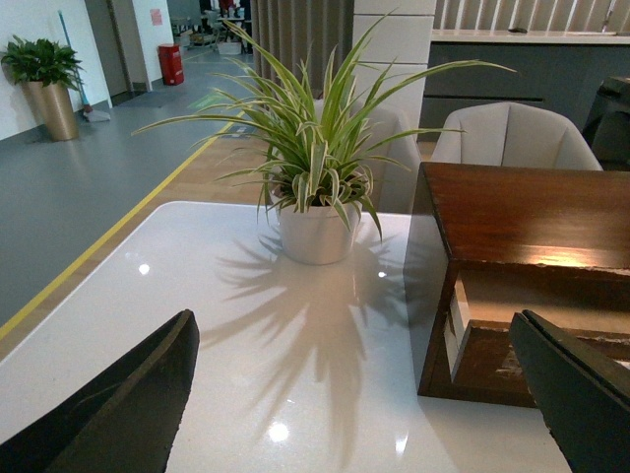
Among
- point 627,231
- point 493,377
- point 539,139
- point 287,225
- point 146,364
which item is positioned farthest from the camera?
point 539,139

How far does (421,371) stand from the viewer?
1.523 ft

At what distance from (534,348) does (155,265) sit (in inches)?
28.47

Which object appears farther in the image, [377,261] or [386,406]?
[377,261]

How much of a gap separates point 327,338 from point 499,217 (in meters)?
0.285

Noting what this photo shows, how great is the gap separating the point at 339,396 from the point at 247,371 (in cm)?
12.6

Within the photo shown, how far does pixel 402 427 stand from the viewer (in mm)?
451

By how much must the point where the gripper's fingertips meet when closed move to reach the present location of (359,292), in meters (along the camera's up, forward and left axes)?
(-0.063, 0.560, -0.067)

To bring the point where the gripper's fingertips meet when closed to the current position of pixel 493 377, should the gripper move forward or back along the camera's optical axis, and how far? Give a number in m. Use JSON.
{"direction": "forward", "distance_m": 0.251}

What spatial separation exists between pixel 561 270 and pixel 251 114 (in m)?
0.482

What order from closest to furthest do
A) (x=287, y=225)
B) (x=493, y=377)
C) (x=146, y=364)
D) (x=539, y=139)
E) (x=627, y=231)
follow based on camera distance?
(x=146, y=364) < (x=493, y=377) < (x=627, y=231) < (x=287, y=225) < (x=539, y=139)

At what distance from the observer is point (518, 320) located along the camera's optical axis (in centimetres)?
9.9

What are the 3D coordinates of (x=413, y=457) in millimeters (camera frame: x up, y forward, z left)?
(-232, 420, -107)

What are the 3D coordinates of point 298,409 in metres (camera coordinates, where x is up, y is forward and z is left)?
(-0.201, 0.470, 0.019)

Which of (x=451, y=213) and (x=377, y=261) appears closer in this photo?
(x=451, y=213)

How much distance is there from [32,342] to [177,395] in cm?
61.2

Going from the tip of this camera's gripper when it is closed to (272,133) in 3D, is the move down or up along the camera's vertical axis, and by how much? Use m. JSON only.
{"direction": "up", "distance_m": 0.195}

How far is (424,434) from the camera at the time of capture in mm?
443

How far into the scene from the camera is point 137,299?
645 mm

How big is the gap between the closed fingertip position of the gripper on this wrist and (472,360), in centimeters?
28.6

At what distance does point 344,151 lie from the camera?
25.80 inches

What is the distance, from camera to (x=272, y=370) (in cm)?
52.1

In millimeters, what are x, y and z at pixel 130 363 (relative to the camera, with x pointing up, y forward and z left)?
(-24, 77, 36)

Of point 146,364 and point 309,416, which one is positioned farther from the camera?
point 309,416

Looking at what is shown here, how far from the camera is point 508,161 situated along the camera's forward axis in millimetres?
1157

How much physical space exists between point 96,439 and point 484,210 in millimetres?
466

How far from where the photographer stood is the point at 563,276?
0.368m
